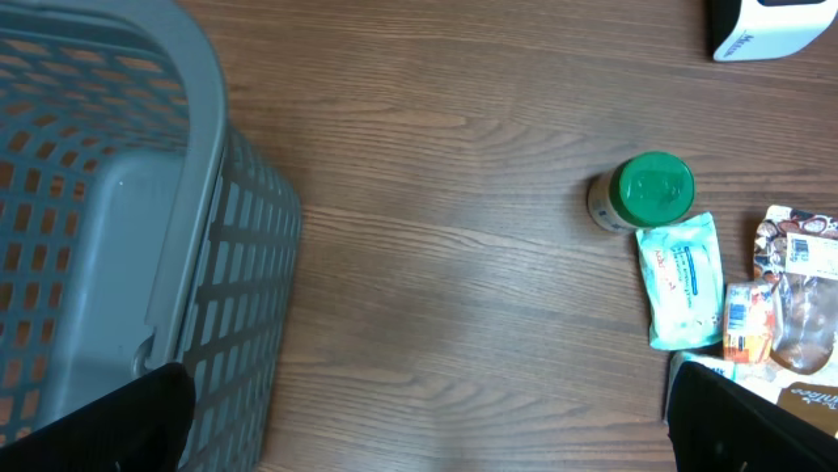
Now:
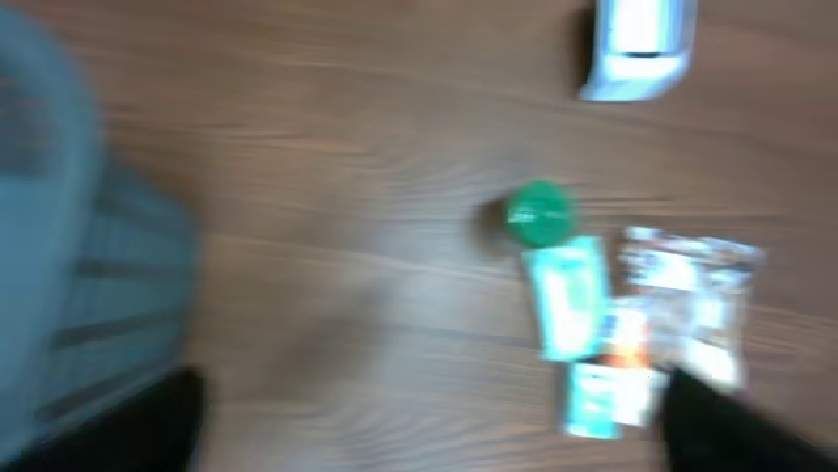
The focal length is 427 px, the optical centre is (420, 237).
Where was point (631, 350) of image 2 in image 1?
[753, 343]
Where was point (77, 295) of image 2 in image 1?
[208, 257]
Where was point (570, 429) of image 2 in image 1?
hidden
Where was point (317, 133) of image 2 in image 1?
[413, 106]
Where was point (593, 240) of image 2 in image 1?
[714, 220]
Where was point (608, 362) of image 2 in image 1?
[726, 355]
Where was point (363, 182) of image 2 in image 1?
[458, 156]
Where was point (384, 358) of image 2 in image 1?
[476, 334]
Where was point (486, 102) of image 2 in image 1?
[592, 68]
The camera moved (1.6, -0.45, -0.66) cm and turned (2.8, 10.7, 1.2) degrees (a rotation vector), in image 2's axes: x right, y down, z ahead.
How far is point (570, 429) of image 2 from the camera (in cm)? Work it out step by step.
In image 1: hidden, so can't triangulate
Estimated depth ≈ 44.9 cm
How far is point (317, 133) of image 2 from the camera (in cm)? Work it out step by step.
In image 1: (413, 106)
Lens distortion: small
Corrected for the turn = (413, 106) rotated by (-2.8, -10.7, -1.2) degrees = (330, 127)
Parallax in x = 330 − 317 = 13 px
Pixels from centre = 330 − 420 = -90 px
Depth = (focal length × move right − pixels from centre × move ahead) ÷ parallax = (427 × 1.6 − (-90) × (-0.66)) ÷ 13 = (683.2 − 59.4) ÷ 13 = 623.8 ÷ 13 = 48.0 cm
